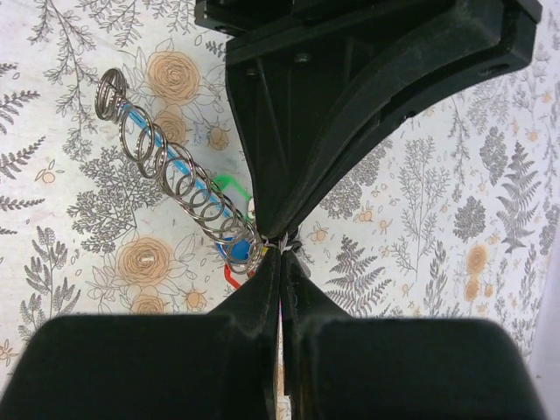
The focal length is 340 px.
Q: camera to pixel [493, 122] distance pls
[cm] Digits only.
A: 43.0
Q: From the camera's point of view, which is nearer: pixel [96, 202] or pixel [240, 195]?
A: pixel [96, 202]
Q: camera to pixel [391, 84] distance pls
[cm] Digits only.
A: 9.9
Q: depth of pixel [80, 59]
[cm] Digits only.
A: 23.4
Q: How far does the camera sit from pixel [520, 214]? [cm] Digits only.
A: 48.1
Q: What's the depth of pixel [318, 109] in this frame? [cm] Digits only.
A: 12.6
